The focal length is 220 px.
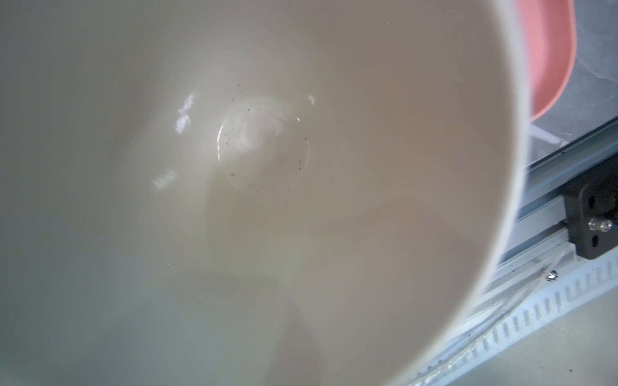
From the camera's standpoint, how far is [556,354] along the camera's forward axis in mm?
211

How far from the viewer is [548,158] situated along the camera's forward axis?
0.556ft

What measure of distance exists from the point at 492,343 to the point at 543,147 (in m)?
0.16

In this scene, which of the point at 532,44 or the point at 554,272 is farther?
the point at 554,272

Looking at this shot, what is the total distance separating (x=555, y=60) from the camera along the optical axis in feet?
0.46

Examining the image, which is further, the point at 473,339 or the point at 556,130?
the point at 473,339

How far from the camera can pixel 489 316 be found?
7.42 inches

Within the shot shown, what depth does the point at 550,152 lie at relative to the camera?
0.16 m

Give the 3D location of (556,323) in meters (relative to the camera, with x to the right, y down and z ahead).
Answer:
(0.238, 0.117, 0.203)

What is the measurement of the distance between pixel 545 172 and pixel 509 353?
0.16 m

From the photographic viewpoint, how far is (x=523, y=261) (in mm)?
183

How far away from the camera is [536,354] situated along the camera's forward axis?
207mm

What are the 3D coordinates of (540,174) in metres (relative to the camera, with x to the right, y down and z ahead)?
(0.188, -0.011, 0.170)

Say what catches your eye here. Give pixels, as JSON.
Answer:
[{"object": "cup", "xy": [267, 200]}]

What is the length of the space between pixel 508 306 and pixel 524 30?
20.0 cm

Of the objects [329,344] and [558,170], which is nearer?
[329,344]

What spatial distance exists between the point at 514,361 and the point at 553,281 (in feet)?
0.26

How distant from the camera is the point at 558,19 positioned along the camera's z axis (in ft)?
0.43
